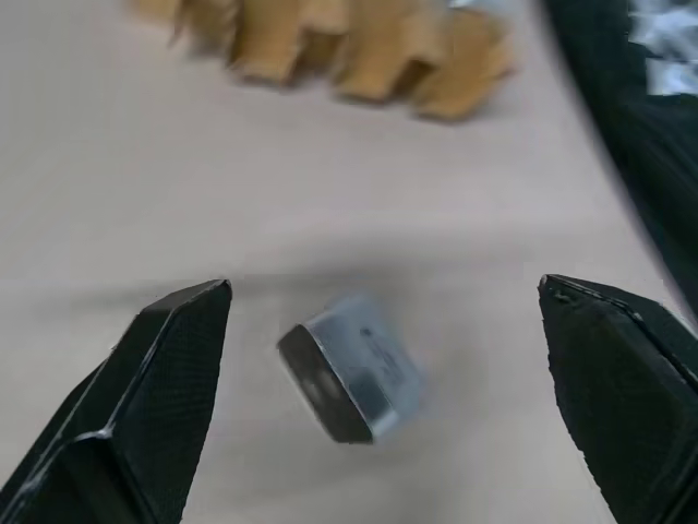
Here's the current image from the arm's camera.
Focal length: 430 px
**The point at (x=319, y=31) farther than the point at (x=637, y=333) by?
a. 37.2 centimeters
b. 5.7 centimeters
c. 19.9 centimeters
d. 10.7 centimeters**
d. 10.7 centimeters

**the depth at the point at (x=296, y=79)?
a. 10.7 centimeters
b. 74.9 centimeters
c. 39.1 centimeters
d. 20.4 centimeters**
d. 20.4 centimeters

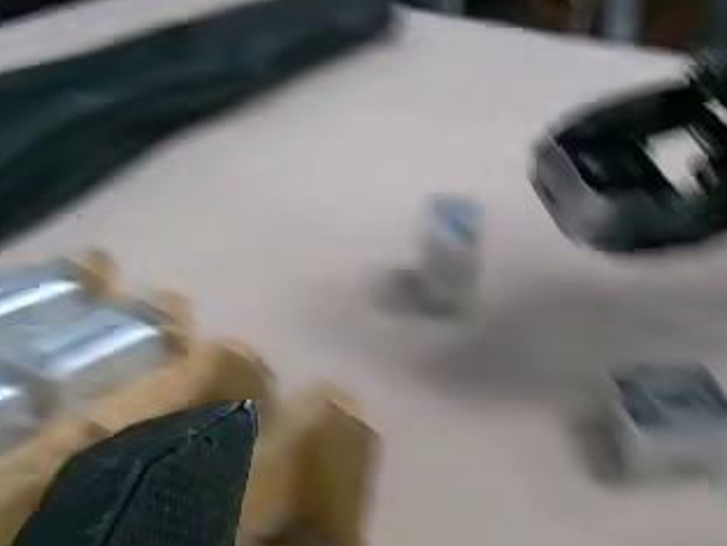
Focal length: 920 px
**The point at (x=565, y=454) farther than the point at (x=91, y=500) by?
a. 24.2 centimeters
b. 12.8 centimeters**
a. 24.2 centimeters

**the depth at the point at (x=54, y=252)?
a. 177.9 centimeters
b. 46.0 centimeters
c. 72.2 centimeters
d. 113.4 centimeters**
b. 46.0 centimeters

